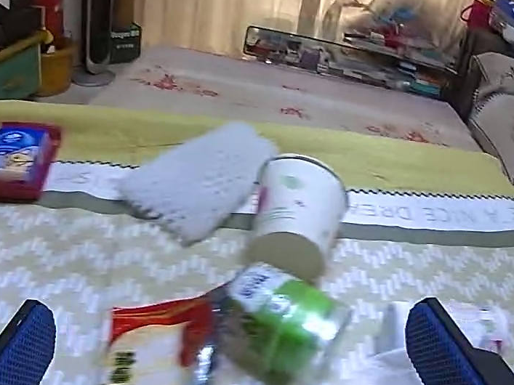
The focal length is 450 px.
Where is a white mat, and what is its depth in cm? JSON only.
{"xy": [201, 180], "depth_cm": 38.9}
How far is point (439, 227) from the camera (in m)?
0.414
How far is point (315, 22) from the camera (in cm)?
281.6
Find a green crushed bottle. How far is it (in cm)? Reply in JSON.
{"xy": [280, 325], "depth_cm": 24.3}
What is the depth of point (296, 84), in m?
2.292
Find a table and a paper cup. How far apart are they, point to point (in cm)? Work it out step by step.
Table: at (26, 260), depth ~ 31.3 cm
Paper cup: at (299, 213), depth ~ 31.4 cm
Difference across the image ~ 20.6 cm
Depth difference = 31.4 - 31.3 = 0.1 cm
Total distance = sqrt(difference across the image**2 + depth difference**2) = sqrt(20.6**2 + 0.1**2) = 20.6 cm
